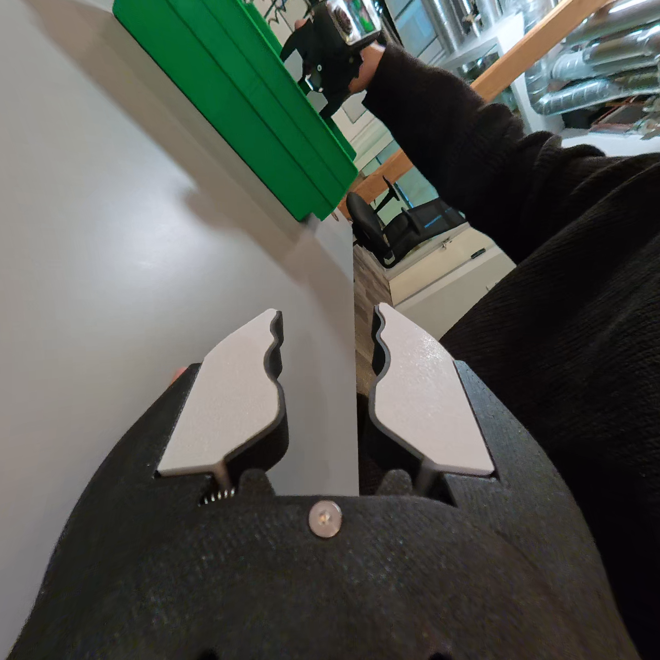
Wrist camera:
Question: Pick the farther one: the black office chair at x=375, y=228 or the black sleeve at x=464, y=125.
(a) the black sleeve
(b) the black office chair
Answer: (b)

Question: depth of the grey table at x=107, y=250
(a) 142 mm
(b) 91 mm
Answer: (a)

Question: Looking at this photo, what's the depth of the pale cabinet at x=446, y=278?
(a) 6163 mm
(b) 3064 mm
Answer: (b)

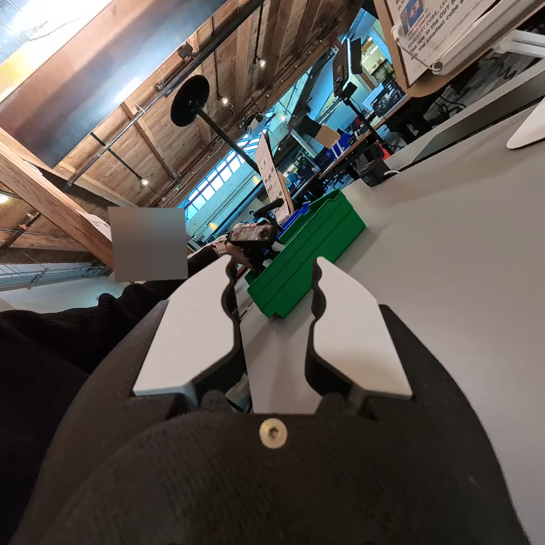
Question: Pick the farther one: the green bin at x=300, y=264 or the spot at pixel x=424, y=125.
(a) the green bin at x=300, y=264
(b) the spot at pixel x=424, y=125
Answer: (b)

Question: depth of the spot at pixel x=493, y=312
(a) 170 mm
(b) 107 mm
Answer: (a)

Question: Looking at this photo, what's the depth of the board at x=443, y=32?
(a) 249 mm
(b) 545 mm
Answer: (a)

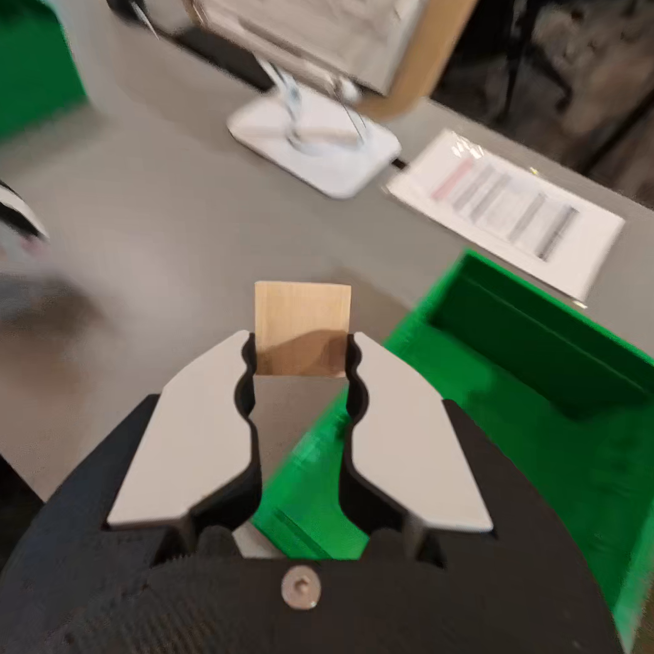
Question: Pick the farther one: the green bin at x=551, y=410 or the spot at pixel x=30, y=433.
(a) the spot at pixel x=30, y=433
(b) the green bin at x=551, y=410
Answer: (b)

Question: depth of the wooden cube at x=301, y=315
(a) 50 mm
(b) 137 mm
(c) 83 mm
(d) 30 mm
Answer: (b)

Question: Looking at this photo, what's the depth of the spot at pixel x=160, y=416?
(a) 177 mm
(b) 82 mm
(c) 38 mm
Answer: (b)

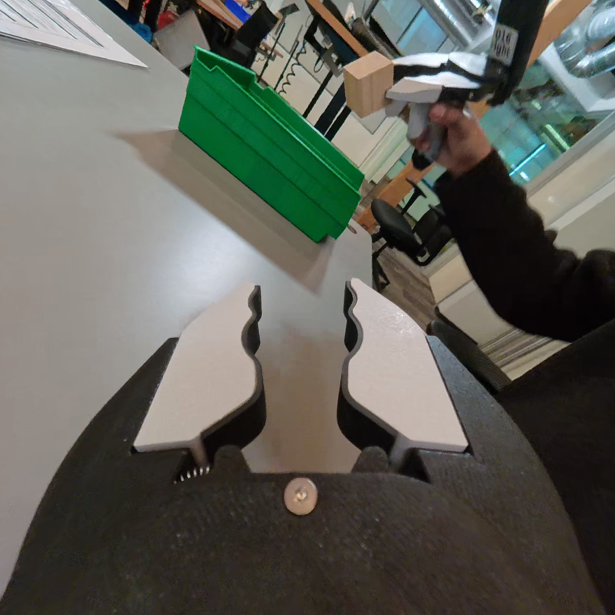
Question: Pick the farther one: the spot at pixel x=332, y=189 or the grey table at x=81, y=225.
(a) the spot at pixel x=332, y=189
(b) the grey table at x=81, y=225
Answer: (a)

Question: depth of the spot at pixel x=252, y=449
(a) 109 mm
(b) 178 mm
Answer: (b)

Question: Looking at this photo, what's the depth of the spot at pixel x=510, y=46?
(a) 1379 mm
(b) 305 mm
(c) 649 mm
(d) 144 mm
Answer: (b)

